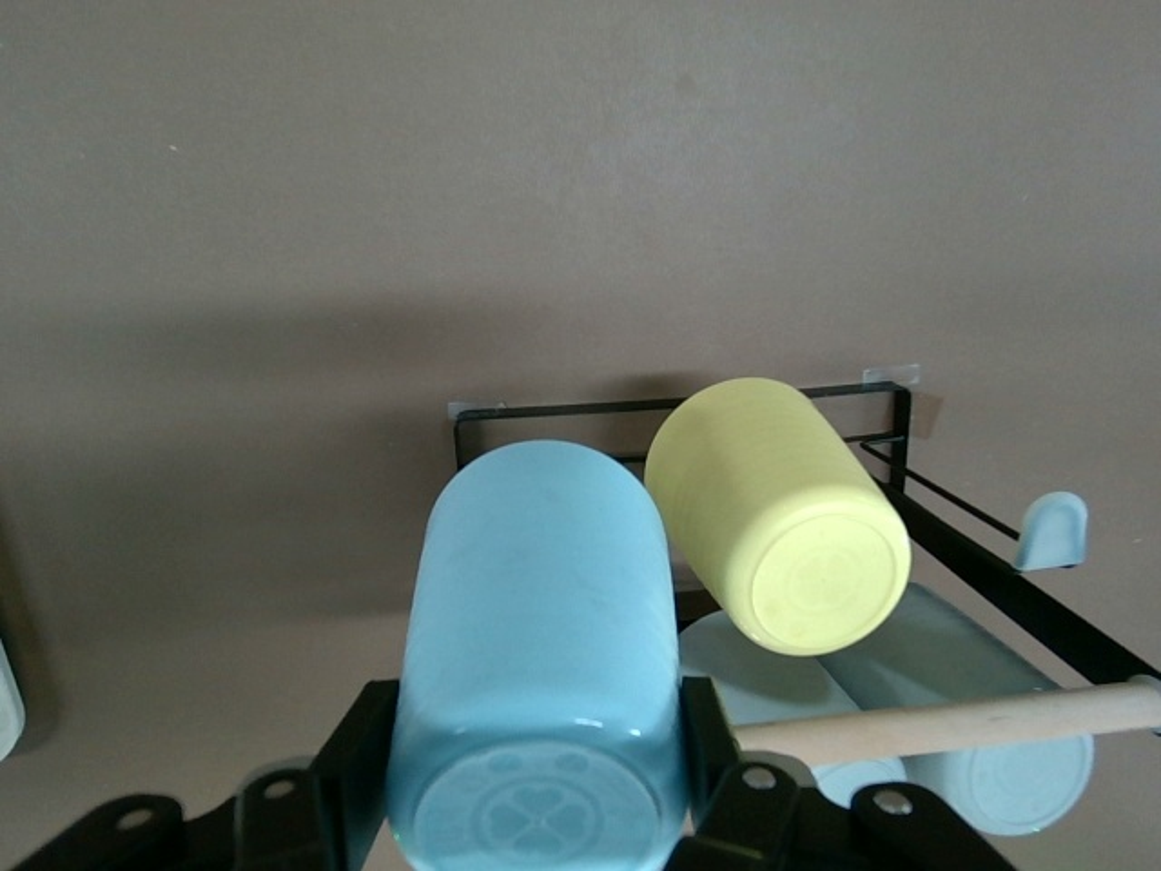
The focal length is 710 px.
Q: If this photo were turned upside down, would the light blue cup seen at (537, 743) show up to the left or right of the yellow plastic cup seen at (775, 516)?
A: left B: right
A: B
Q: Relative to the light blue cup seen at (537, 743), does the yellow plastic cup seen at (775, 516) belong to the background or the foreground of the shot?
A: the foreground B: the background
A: B
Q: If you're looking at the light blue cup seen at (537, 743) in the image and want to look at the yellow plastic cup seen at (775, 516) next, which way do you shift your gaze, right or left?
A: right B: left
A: A
